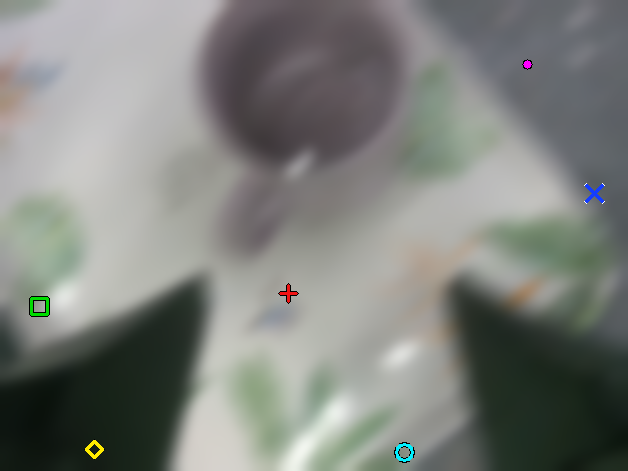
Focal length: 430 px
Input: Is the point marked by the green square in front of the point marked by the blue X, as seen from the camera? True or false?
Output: False
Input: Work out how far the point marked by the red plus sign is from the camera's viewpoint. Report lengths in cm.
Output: 25.5 cm
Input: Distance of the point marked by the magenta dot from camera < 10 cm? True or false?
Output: False
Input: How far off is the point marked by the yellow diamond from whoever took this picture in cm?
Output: 8.0 cm
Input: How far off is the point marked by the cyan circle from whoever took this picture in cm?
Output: 24.5 cm
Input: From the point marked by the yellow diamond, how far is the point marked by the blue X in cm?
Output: 26.8 cm
